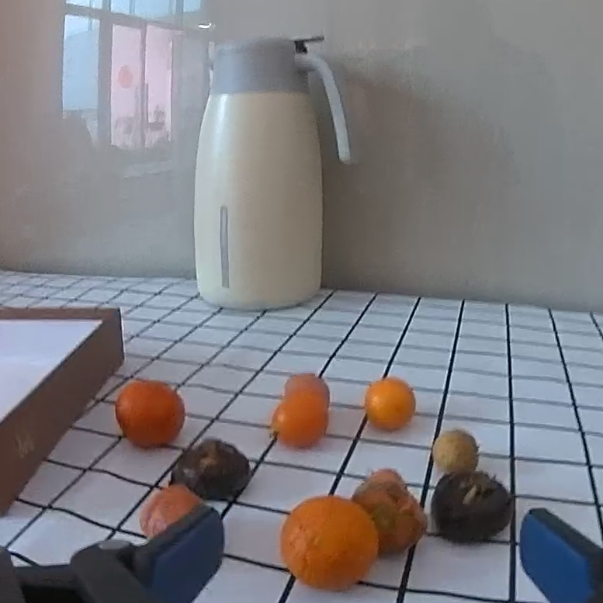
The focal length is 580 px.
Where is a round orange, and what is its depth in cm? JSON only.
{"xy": [331, 543], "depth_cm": 22.3}
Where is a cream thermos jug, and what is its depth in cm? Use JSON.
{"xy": [258, 157], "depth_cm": 51.4}
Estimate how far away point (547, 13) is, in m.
0.509
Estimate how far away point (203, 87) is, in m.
0.606
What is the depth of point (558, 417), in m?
0.390
